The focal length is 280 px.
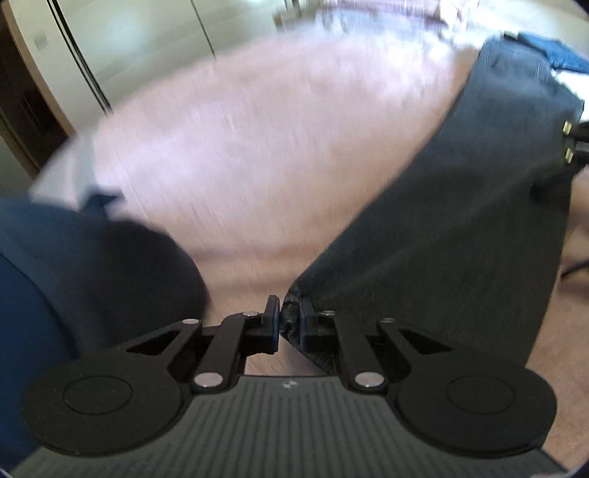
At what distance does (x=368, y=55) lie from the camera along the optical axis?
0.58 meters

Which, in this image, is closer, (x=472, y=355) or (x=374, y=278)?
(x=472, y=355)

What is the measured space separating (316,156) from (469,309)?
0.26 metres

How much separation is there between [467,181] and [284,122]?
0.30 m

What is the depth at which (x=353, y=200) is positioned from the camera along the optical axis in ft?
0.90

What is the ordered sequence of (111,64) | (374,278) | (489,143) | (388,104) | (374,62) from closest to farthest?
(374,278), (489,143), (388,104), (374,62), (111,64)

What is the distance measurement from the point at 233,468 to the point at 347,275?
0.17 metres

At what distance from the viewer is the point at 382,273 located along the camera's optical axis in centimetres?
20.3

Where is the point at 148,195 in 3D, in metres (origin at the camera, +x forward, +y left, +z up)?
(0.389, 0.223, 0.077)

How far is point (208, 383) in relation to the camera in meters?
0.06

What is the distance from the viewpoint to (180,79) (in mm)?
818

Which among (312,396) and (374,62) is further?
(374,62)

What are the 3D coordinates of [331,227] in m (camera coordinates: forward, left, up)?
(0.258, -0.039, 0.015)

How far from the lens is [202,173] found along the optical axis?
38.8cm

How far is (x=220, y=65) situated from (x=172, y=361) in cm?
103.0

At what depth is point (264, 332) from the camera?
0.334 ft

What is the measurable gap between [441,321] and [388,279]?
5.2 centimetres

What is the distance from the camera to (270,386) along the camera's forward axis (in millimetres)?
65

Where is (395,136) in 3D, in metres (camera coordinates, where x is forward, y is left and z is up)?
(0.333, -0.142, 0.145)

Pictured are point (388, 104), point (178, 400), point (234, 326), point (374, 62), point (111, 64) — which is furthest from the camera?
point (111, 64)

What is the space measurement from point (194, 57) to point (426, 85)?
195.2 centimetres

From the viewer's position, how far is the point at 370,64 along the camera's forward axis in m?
0.53

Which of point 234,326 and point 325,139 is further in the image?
point 325,139
